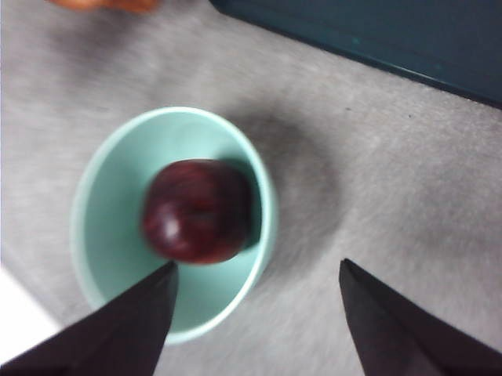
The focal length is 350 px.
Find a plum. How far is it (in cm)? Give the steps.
Pixel: (200, 210)
Endpoints: (144, 209), (250, 213)
Apparent size = √((250 - 144)² + (213 - 209)²) = 106 px
True size ≈ 5.7 cm
Depth = focal length · true size / apparent size = 350 · 5.7 / 106 = 18.8 cm
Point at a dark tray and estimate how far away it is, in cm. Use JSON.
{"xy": [393, 31], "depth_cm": 20.2}
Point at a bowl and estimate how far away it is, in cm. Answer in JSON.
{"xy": [105, 200], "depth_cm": 20.1}
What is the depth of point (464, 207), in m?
0.179
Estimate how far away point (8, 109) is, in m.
0.336
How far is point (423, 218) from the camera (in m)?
0.186
